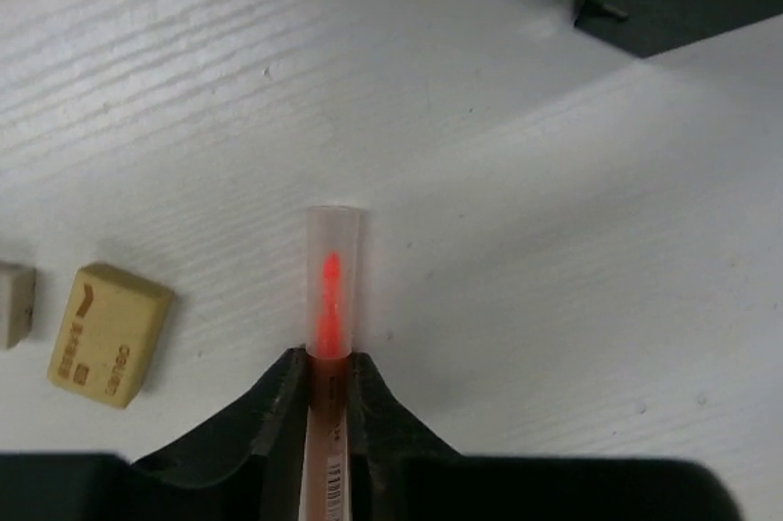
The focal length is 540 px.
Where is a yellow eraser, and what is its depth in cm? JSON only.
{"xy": [116, 311], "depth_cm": 13.3}
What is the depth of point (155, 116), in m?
0.132
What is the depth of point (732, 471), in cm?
15.9
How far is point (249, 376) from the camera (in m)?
0.149
